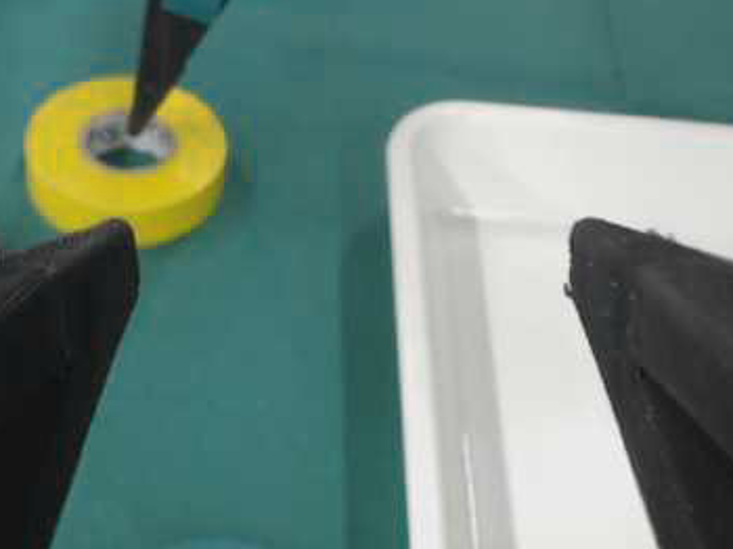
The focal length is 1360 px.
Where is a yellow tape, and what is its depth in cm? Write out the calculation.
Position in the image: (120, 187)
Edge pixels: (23, 138), (222, 180)
Size in the image = √((222 − 23)² + (180 − 138)²) = 203 px
Physical size ≈ 7.0 cm
Depth = focal length × physical size ÷ size in the image = 1360 × 7.0 ÷ 203 = 46.9 cm
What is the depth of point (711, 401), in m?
0.111
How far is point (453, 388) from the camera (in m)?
0.455
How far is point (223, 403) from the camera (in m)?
0.442
